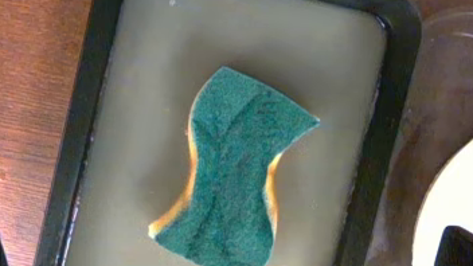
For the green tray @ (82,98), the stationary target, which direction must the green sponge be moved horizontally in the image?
left
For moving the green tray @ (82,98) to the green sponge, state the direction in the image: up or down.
down
